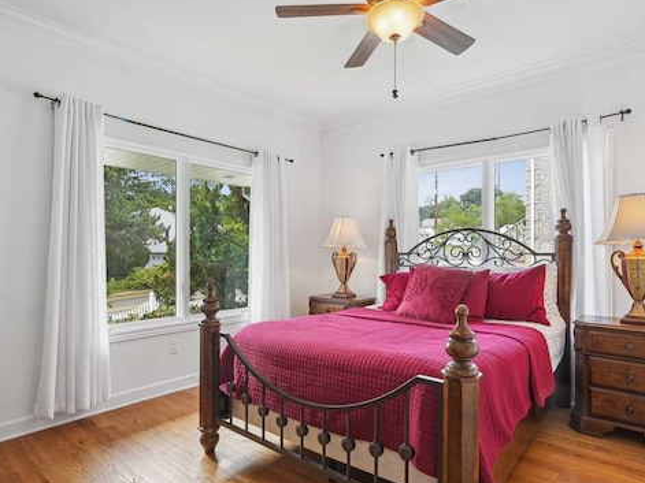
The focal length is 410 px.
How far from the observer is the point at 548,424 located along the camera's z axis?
273 cm

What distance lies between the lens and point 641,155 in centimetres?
287

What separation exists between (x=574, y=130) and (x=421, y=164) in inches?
54.5

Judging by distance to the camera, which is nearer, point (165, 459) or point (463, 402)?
point (463, 402)

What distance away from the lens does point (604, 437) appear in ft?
8.17

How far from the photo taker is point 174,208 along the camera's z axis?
3.74 meters

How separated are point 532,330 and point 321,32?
2.41m

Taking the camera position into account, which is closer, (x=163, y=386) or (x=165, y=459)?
(x=165, y=459)

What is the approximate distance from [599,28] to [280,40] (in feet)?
7.15

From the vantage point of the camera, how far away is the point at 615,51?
2939mm

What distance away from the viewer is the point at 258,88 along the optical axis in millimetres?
3911

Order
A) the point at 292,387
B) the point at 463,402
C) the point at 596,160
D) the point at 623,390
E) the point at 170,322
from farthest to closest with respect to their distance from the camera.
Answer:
the point at 170,322 > the point at 596,160 > the point at 623,390 > the point at 292,387 > the point at 463,402

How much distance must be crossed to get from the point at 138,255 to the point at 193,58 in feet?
5.43

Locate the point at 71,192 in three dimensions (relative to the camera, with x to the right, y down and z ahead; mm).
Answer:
(-1721, -335, 2906)

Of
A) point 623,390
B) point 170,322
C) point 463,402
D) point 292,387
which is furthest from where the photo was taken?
point 170,322

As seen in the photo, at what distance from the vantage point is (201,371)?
2.44 m

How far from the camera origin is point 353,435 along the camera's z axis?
1803 millimetres

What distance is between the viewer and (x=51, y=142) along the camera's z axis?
115 inches

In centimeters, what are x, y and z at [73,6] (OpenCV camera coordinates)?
(-154, -145, 264)

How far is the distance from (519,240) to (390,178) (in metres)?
1.38

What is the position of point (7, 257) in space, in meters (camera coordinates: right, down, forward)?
(-2.02, 0.11, 2.72)

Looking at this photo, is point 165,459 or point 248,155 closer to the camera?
point 165,459

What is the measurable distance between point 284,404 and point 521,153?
9.40 feet
